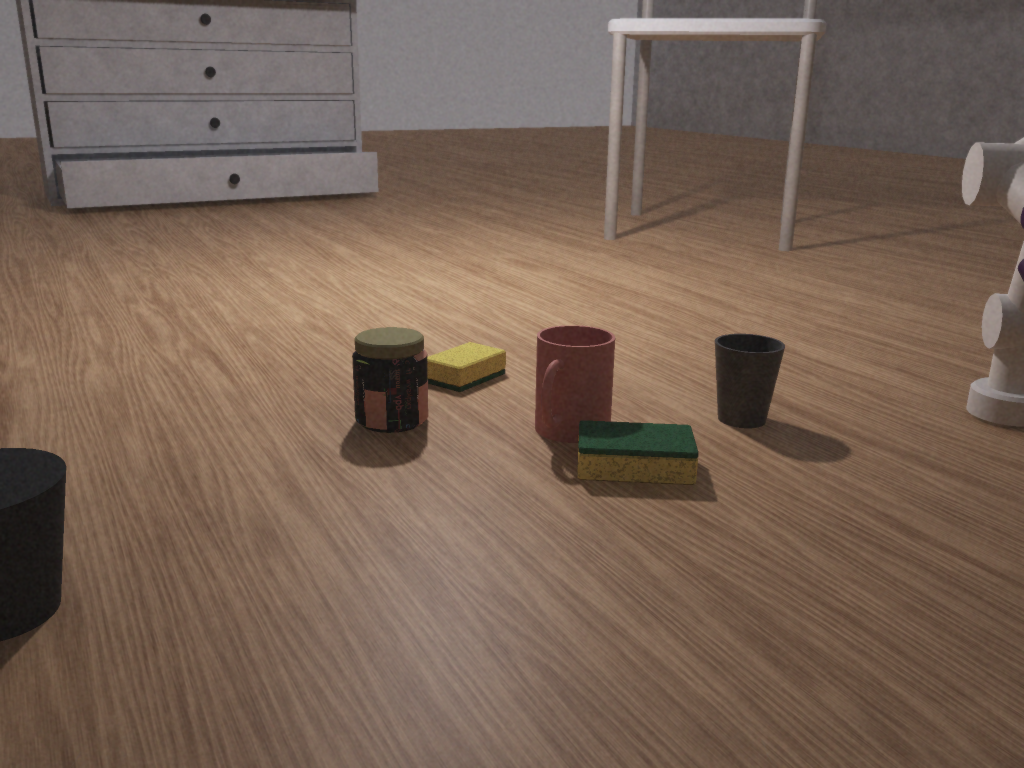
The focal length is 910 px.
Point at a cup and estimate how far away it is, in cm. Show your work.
Position in the image: (746, 377)
Edge pixels: (750, 334), (750, 427)
Size in pixels = 427 − 334 = 93 px
Actual size ≈ 10.6 cm
Distance from the camera = focal length × actual size ÷ size in pixels = 910 × 10.6 ÷ 93 = 103.7 cm
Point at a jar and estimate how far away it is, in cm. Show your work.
Position in the image: (390, 379)
Edge pixels: (390, 327), (390, 432)
Size in pixels = 432 − 327 = 105 px
Actual size ≈ 11.1 cm
Distance from the camera = focal length × actual size ÷ size in pixels = 910 × 11.1 ÷ 105 = 96.2 cm
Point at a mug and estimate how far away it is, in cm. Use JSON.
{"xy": [572, 379], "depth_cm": 90.6}
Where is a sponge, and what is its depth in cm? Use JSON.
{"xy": [465, 366], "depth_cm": 106.6}
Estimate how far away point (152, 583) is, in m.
0.667
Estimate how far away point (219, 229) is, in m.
2.097
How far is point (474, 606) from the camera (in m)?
0.645
